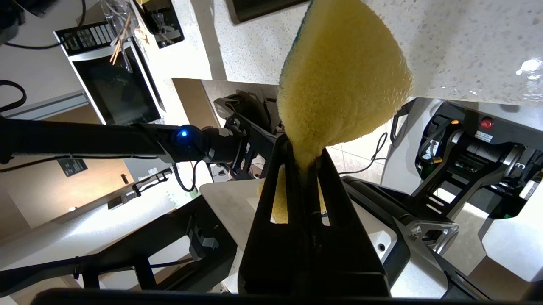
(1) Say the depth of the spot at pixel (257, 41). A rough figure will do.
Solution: 42 cm.
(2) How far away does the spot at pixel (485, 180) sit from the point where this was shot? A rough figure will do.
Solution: 82 cm.
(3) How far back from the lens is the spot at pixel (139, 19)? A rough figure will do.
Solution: 101 cm.
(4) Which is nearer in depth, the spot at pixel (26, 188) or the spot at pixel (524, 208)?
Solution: The spot at pixel (524, 208).
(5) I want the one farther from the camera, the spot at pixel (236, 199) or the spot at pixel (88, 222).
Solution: The spot at pixel (88, 222).
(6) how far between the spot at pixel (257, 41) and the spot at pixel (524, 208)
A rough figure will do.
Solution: 91 cm.
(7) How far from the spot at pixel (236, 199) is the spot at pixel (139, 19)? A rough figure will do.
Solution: 98 cm.
